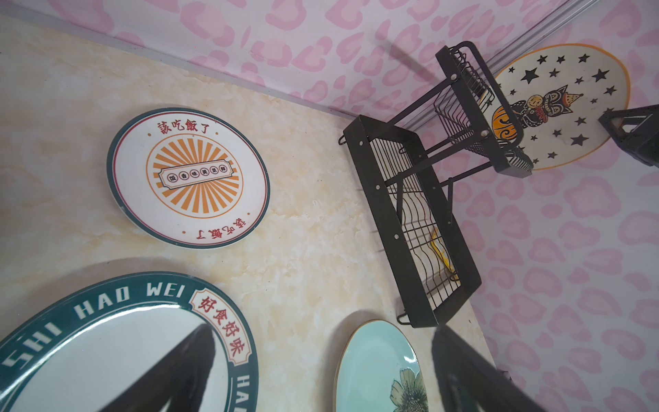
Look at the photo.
Query: Suppose the planner mirrors the frame horizontally. Which side, right or left, holds the lettered plate located at (188,181)?
Result: Right.
Query: After a quarter turn to the left, which edge would the lettered plate located at (188,181) be closer to, the bottom or top?
Result: Bottom.
